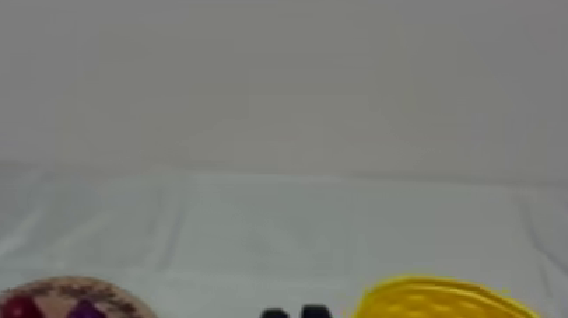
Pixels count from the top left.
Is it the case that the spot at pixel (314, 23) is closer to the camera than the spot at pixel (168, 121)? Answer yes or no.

yes

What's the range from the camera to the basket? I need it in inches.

17.5in

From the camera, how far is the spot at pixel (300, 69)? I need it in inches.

25.8in

